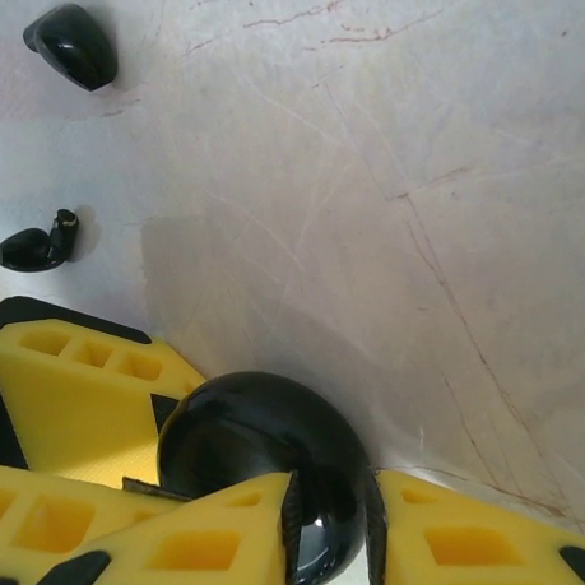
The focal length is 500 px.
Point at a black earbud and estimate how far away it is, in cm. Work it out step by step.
Position in the image: (32, 249)
Edge pixels: (32, 229), (53, 267)
Apparent size = √((53 − 32)² + (267 − 229)²) = 43 px
Real size ≈ 1.4 cm
Depth = focal length × real size / apparent size = 500 × 1.4 / 43 = 16.3 cm
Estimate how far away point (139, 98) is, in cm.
11.2
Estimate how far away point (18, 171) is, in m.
0.161
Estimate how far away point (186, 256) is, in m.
0.121
